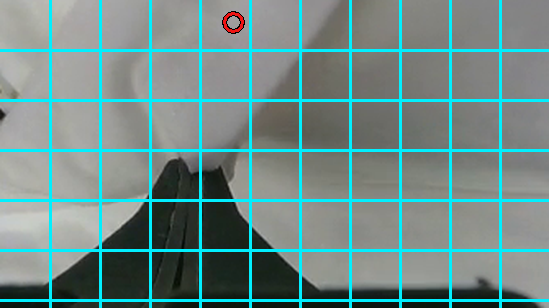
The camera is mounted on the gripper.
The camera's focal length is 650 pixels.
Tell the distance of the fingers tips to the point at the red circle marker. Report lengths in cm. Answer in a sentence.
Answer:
The point at the red circle marker is located 3.8 cm from the end effector's fingertips.
